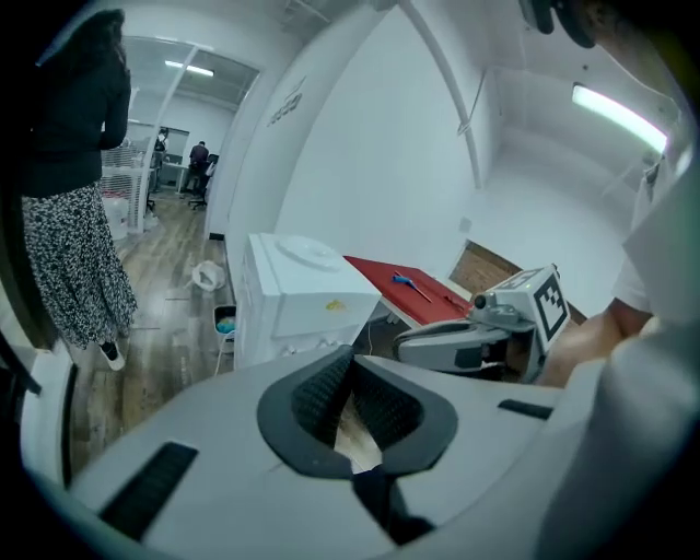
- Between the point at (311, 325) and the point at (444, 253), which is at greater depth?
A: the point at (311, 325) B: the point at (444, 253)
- B
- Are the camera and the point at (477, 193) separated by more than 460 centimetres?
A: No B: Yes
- A
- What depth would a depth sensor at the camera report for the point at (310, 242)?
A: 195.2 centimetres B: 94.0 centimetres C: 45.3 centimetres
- C
